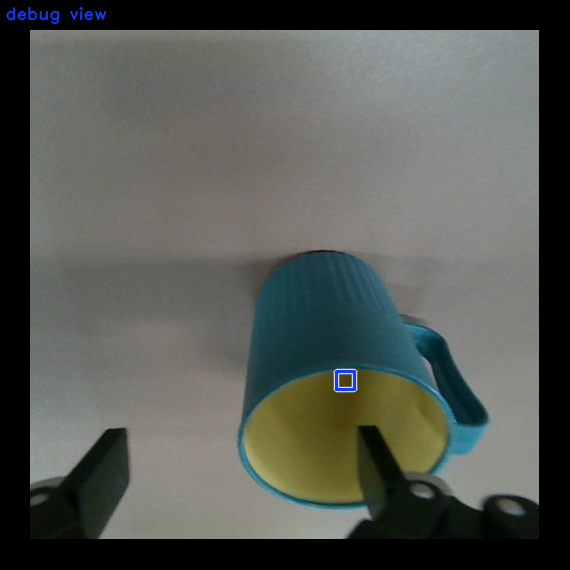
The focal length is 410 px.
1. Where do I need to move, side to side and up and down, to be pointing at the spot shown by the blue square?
right: 5.2 centimeters, then up: 0.2 centimeters
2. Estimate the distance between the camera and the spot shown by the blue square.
22.2 centimeters
